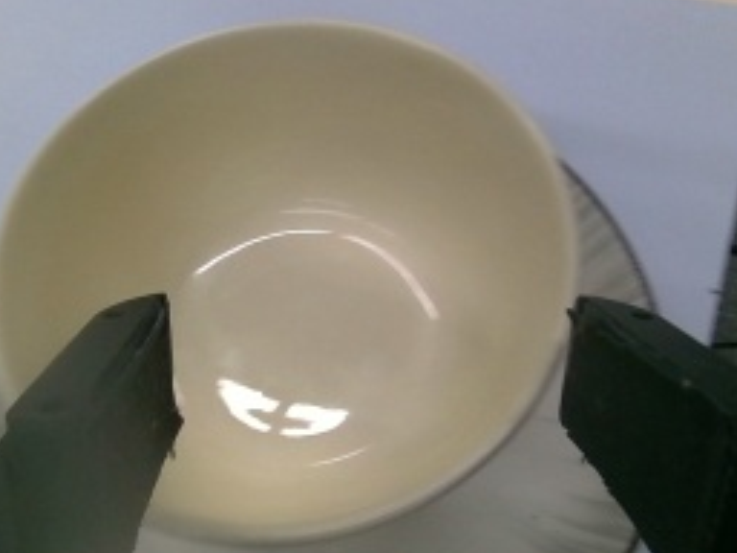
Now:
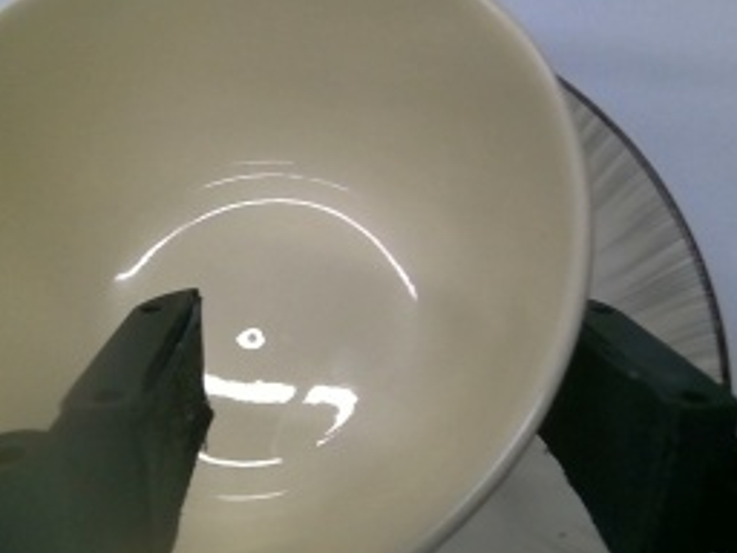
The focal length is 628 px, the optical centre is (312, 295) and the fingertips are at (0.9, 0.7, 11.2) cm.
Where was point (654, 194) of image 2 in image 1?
[626, 260]
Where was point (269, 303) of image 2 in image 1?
[304, 315]
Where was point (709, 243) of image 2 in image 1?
[666, 303]
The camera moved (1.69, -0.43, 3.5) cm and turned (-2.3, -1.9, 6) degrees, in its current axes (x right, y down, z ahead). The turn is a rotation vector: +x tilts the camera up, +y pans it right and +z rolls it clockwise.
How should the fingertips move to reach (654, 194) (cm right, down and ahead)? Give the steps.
Same point in image 1: (626, 260)
Lens distortion: small
Without the rotation = (626, 260) rotated by (2.3, 1.9, -6) degrees = (647, 199)
Shift in x = 647 - 654 = -7 px, too small to triangulate
Depth ~ 13.1 cm
Right of the camera = (x - centre x) * depth / focal length = (654 - 312) * 13.1 / 628 = 7.1 cm
Down from the camera = (y - centre y) * depth / focal length = (194 - 295) * 13.1 / 628 = -2.1 cm
From the fingertips = (right, down, depth) - fingertips = (7.1, -2.1, 13.1) - (0.9, 0.7, 11.2) = (6.2, -2.8, 1.9) cm
Would the fingertips close on that exact spot? no
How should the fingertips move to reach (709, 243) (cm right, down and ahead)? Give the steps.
Same point in image 1: (666, 303)
Lens distortion: small
Without the rotation = (666, 303) rotated by (2.3, 1.9, -6) degrees = (692, 239)
Shift in x = 692 - 709 = -17 px
Pixels from centre = 692 - 312 = 380 px
Depth = (focal length * move right - pixels from centre * move ahead) / shift = (628 * 1.69 - 380 * 3.5) / (-17) = (1061.32 - 1330) / (-17) = -268.68 / (-17) = 15.8 cm
Right of the camera = (x - centre x) * depth / focal length = (709 - 312) * 15.8 / 628 = 10.0 cm
Down from the camera = (y - centre y) * depth / focal length = (243 - 295) * 15.8 / 628 = -1.3 cm
From the fingertips = (right, down, depth) - fingertips = (10.0, -1.3, 15.8) - (0.9, 0.7, 11.2) = (9.1, -2.0, 4.6) cm
Would the fingertips close on that exact spot? no
